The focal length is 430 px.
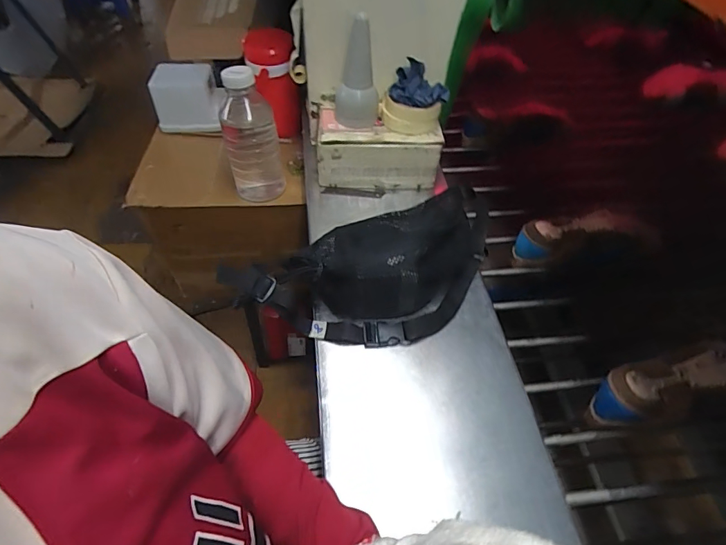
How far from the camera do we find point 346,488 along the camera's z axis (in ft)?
1.39

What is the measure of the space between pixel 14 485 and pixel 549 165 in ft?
2.92

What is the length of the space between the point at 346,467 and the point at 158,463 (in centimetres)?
24.3

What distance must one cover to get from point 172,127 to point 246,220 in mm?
298

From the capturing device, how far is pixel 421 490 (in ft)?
1.38

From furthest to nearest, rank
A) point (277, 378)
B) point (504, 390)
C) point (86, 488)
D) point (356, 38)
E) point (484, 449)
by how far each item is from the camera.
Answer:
1. point (277, 378)
2. point (356, 38)
3. point (504, 390)
4. point (484, 449)
5. point (86, 488)

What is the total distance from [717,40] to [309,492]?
133.7cm

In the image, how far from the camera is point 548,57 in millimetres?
1021

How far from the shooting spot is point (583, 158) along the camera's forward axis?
0.84 m

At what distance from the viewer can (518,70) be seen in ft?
3.30

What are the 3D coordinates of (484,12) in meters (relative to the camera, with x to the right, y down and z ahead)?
(0.187, -0.401, 0.669)

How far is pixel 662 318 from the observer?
0.81 metres

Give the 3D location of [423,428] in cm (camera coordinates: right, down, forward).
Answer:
(6.4, 16.7, 46.2)

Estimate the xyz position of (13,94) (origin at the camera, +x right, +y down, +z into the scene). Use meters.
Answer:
(-1.627, -0.827, 2.012)

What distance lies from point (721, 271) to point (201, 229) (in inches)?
36.94

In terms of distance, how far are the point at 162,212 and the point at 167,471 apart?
0.66 metres

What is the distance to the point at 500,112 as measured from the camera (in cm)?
91.2

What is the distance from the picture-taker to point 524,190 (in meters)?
0.82

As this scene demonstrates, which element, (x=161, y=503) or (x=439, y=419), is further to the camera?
(x=439, y=419)

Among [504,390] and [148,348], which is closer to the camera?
[148,348]

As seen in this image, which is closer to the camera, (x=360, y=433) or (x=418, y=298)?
(x=360, y=433)

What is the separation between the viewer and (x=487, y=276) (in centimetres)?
68.8

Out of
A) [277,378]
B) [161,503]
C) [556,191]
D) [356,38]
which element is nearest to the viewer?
[161,503]
